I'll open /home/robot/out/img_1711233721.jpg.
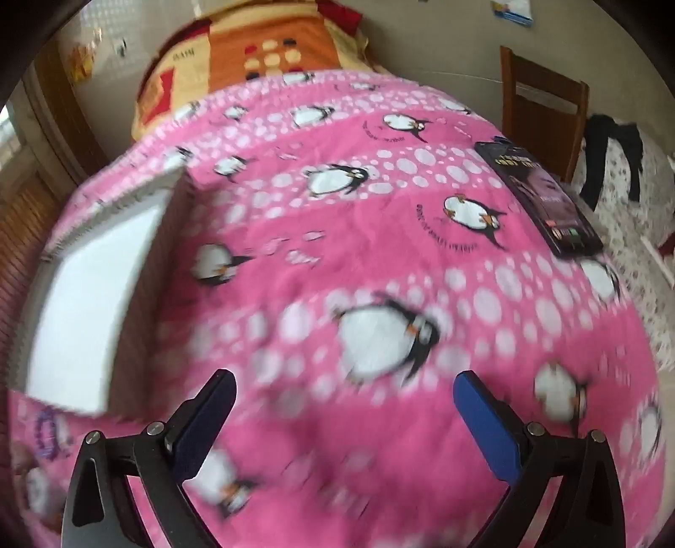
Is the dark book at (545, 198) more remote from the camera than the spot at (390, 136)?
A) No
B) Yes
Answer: A
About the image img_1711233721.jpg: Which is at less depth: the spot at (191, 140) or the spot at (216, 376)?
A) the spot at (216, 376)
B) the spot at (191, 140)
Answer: A
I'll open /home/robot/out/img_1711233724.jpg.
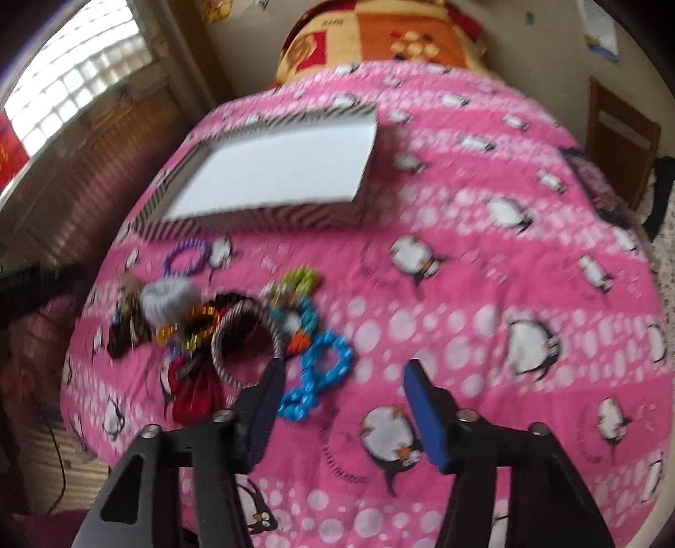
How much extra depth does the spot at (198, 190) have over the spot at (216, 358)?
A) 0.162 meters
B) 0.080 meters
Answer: A
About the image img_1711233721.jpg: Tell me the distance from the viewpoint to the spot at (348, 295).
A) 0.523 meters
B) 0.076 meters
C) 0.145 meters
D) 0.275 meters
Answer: C
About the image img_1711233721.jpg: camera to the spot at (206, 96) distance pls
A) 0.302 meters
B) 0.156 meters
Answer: A
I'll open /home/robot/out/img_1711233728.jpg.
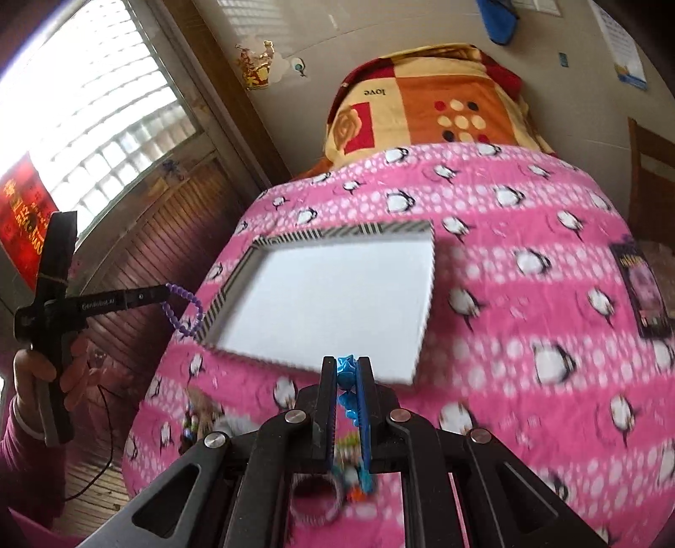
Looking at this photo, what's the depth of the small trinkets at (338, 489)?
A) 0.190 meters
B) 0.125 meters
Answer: A
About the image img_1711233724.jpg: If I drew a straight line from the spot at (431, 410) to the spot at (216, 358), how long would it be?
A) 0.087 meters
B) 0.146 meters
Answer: B
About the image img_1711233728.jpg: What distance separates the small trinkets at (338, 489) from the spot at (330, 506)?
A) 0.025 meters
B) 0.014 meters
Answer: A
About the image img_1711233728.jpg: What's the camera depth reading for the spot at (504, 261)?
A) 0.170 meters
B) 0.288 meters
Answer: B
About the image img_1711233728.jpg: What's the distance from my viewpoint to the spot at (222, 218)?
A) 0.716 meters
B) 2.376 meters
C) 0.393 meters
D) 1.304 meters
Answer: A
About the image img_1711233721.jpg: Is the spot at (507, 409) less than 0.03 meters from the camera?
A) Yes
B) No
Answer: B
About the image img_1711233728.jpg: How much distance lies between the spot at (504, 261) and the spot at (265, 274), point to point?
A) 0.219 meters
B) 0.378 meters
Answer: B
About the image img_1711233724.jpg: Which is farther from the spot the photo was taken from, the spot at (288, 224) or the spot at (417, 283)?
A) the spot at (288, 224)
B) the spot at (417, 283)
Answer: A
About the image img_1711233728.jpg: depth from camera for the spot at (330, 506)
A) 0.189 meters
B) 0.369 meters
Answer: A
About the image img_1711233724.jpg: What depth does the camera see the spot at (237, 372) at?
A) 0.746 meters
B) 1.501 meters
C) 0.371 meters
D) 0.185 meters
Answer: D
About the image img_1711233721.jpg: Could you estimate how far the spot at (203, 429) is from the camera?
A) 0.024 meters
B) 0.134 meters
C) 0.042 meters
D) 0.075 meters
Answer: D
